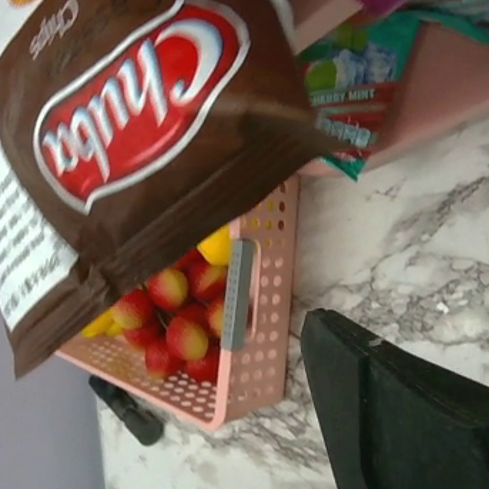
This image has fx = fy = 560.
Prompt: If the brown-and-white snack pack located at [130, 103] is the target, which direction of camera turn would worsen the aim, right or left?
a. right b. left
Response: a

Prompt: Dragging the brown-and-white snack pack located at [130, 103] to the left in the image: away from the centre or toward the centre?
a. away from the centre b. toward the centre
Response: a

